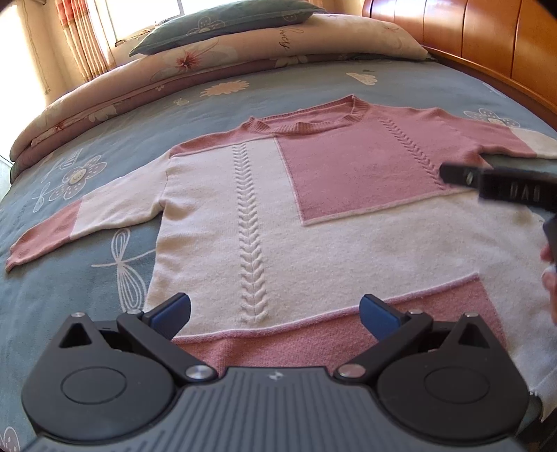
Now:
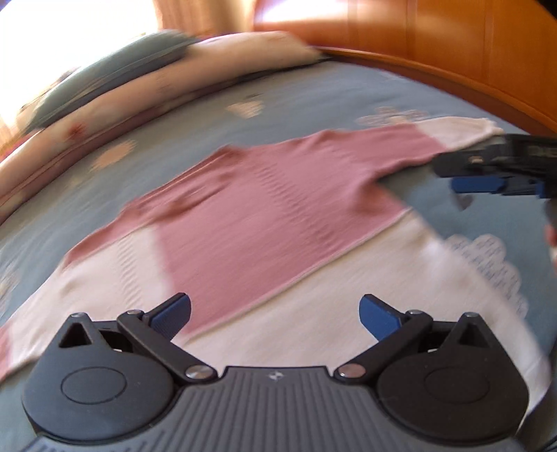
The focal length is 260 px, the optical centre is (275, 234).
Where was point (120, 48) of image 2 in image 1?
[242, 0]
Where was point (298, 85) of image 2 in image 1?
[409, 73]
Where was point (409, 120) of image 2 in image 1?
[505, 124]
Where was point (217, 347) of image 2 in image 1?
[339, 234]
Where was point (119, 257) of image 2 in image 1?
[236, 155]
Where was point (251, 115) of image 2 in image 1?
[367, 84]
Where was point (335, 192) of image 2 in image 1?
[448, 150]
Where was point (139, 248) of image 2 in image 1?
[260, 152]
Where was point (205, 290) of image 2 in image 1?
[331, 189]
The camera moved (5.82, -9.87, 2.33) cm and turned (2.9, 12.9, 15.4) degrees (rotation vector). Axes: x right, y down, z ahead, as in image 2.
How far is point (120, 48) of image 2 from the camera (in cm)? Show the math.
In image 1: (242, 0)
Lens distortion: too large to triangulate
Depth by eye ≈ 62.6 cm
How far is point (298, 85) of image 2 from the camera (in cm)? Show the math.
In image 1: (409, 73)
Lens distortion: too large to triangulate
Depth by eye ≈ 67.8 cm
